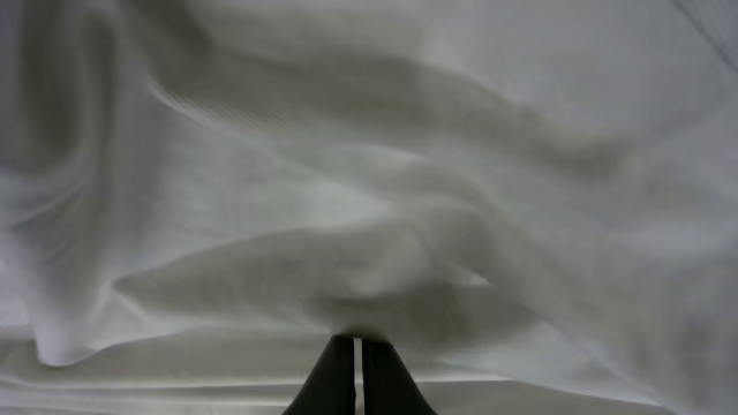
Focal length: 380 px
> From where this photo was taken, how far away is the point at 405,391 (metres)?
0.061 metres
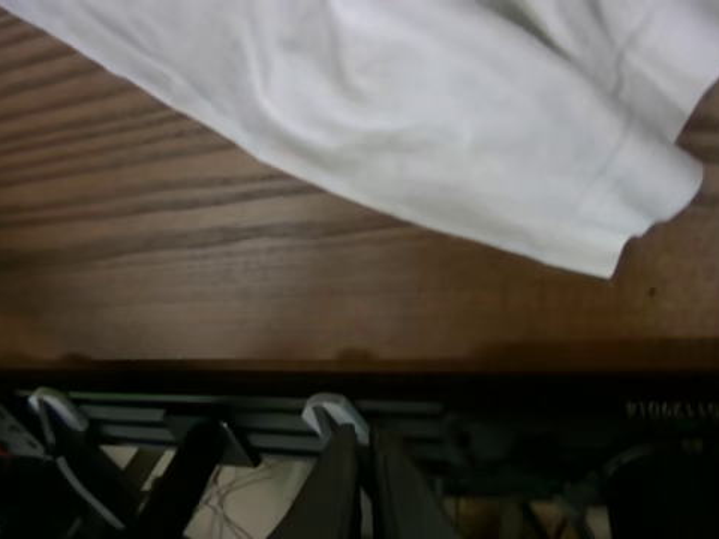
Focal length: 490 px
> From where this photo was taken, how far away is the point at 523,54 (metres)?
0.143 metres
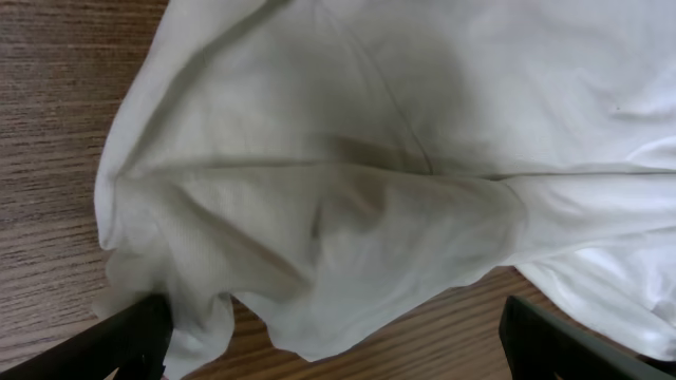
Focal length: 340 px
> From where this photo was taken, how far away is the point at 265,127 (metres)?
0.116 metres
